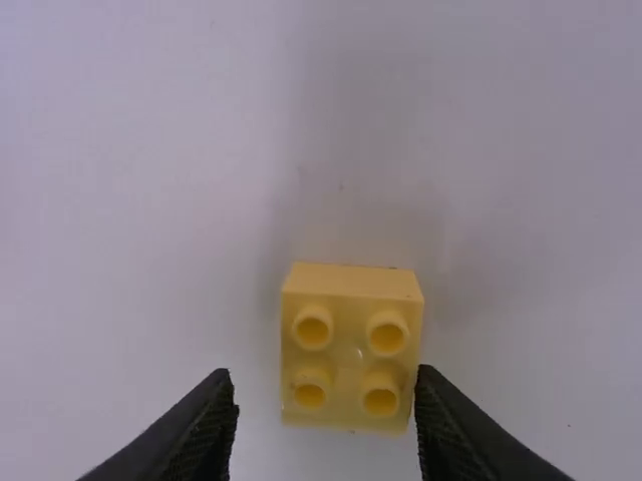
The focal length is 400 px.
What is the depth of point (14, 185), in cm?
10.4
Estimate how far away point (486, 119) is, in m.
0.091
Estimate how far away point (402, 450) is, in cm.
12.1
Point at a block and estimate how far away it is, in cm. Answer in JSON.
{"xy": [351, 318], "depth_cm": 8.5}
